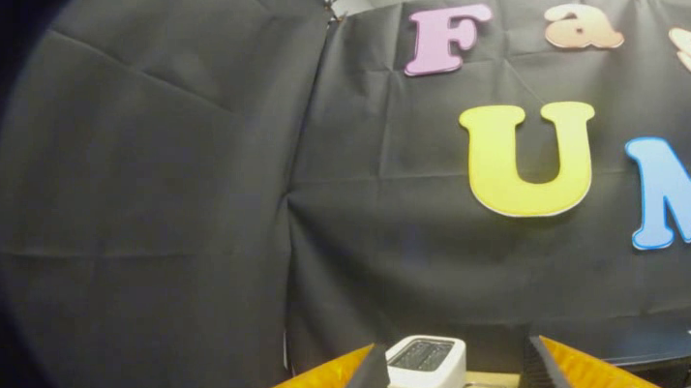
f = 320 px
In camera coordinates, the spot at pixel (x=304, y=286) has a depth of 87.8 cm.
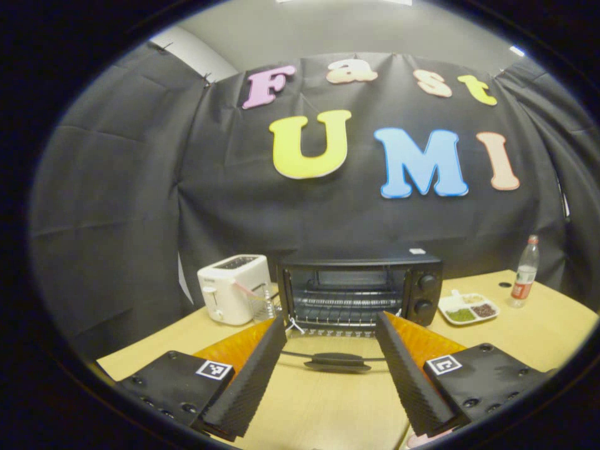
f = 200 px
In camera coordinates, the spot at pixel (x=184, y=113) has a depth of 84.6 cm.
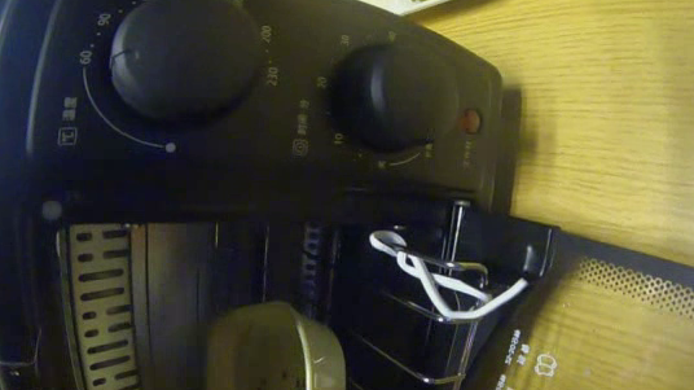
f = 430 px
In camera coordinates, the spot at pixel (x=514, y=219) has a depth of 12.6 cm.
